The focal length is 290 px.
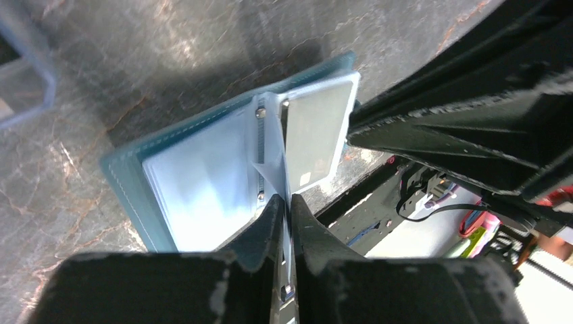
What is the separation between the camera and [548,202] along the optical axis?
0.29 metres

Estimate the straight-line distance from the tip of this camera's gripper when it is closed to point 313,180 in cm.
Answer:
7.3

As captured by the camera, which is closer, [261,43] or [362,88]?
[261,43]

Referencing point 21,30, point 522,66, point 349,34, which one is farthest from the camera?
point 349,34

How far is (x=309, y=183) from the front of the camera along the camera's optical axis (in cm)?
21.9

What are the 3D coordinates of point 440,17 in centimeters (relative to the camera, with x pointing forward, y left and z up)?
(25.9, -13.3, 13.0)

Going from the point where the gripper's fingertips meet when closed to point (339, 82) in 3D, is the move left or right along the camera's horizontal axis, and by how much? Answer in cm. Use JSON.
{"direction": "right", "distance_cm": 3.1}

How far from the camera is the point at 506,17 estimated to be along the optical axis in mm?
103

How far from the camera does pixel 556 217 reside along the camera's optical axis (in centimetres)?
28.7

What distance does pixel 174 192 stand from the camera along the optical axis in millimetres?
151

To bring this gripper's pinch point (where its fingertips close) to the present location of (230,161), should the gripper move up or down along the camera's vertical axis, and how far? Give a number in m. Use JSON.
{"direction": "up", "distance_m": 0.019}

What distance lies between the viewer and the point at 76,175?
0.15m

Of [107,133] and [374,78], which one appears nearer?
[107,133]

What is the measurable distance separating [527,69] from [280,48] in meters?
0.13

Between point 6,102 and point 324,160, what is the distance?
6.71 inches

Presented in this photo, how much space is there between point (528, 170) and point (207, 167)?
148 millimetres

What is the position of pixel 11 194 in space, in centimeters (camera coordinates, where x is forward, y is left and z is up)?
(13.4, 12.9, -1.4)

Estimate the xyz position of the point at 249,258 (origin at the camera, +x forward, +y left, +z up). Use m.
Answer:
(0.071, 0.010, -0.023)

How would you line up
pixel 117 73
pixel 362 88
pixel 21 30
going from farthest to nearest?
pixel 362 88
pixel 117 73
pixel 21 30

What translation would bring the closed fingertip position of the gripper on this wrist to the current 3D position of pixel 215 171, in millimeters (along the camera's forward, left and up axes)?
(11, 39, 14)

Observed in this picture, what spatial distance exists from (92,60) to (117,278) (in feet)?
0.43

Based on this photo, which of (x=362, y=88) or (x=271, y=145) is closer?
(x=271, y=145)

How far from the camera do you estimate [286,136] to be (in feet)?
0.55

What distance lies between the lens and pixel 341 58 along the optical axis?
206 mm

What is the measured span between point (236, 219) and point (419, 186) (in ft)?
0.92

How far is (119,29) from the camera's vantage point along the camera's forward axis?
128mm

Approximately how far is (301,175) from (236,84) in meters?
0.07
